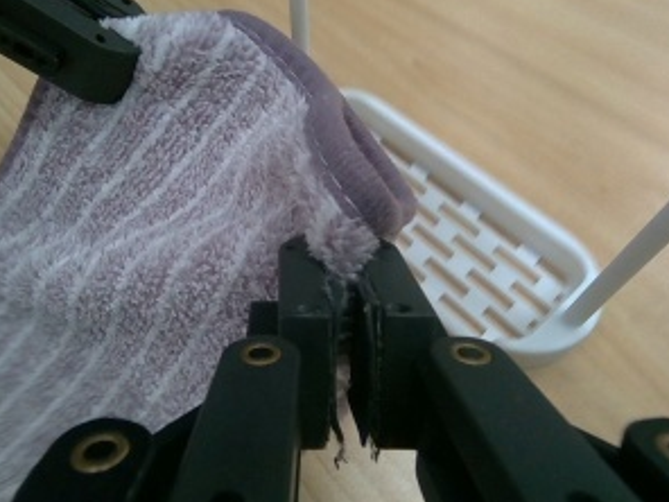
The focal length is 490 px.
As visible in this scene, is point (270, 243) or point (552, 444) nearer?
point (552, 444)

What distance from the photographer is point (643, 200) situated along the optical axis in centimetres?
24.4

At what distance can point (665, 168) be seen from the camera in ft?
0.837

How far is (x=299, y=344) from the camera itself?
3.09 inches

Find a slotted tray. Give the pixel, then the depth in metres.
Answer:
(478, 256), 0.221 metres

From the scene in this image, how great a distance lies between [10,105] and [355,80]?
0.208 metres

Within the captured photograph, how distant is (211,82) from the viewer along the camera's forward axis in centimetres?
12.8

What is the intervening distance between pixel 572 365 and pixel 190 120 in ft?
0.553

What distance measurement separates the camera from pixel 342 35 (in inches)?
12.25

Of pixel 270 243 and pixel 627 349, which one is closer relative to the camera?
pixel 270 243

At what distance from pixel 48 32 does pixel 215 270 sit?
0.079 meters

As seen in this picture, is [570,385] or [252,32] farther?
[570,385]

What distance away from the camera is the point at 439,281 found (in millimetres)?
214

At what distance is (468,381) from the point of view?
68 mm

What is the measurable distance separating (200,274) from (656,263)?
0.199m

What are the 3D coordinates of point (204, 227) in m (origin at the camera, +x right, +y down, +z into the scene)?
(-0.036, -0.007, 0.133)

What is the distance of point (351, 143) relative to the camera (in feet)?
0.357

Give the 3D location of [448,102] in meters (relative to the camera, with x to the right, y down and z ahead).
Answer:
(0.063, -0.082, 0.279)
